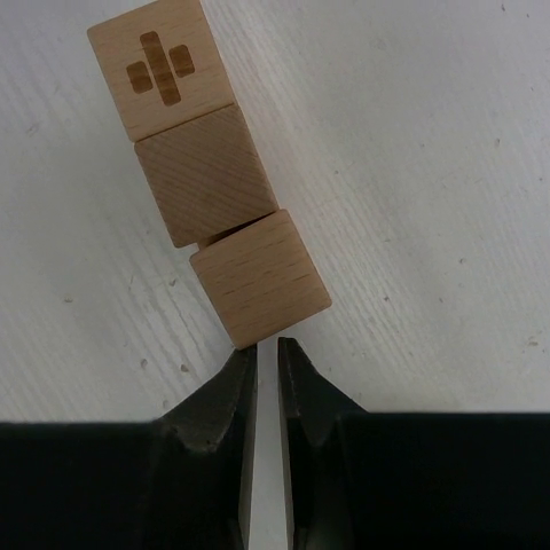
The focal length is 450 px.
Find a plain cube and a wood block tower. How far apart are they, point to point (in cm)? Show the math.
Plain cube: pixel (203, 169), depth ≈ 11.6 cm
Wood block tower: pixel (163, 68), depth ≈ 11.2 cm
Difference in the image plane ≈ 2.6 cm
Depth difference = 11.6 − 11.2 = 0.4 cm
Straight-line distance = √(difference in the image plane² + depth difference²) = √(2.6² + 0.4²) = 2.6 cm
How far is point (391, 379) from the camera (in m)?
0.170
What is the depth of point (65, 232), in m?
0.160
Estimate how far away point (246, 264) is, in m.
0.120
